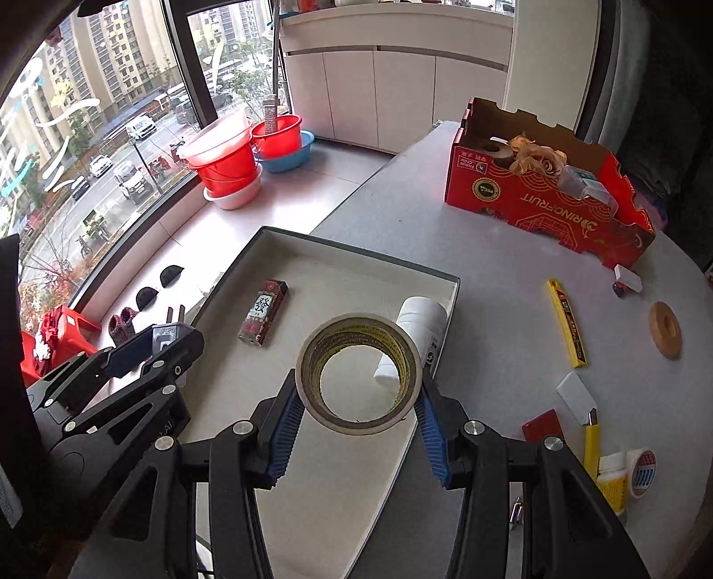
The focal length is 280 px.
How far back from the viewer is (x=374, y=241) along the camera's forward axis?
298 mm

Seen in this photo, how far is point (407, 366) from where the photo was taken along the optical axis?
0.111 meters

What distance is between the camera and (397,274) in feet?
0.801

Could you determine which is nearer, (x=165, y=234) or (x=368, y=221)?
(x=368, y=221)

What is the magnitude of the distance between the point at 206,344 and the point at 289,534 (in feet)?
0.625

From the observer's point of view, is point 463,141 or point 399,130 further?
point 399,130

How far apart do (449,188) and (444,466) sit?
31.4 cm

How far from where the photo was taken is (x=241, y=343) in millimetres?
238

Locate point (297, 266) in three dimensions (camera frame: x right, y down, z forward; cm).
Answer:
(-6.5, -4.0, 27.9)

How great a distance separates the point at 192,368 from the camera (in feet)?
0.746

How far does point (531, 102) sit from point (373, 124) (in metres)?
0.799

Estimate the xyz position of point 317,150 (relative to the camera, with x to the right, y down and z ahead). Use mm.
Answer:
(-251, -911, 1426)

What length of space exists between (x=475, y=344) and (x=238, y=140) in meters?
1.208

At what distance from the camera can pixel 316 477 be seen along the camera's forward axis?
178 mm

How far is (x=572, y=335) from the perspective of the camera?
0.698 feet

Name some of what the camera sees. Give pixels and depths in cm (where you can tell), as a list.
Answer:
- yellow cutter (567, 321): 22.1 cm
- red cardboard box (548, 200): 24.4 cm
- tray (356, 260): 25.4 cm
- small tape roll (641, 473)
- wooden ring (665, 329)
- white bottle (421, 318): 19.9 cm

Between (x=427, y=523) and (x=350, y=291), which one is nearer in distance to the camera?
(x=427, y=523)

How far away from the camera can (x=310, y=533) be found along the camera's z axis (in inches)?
6.06
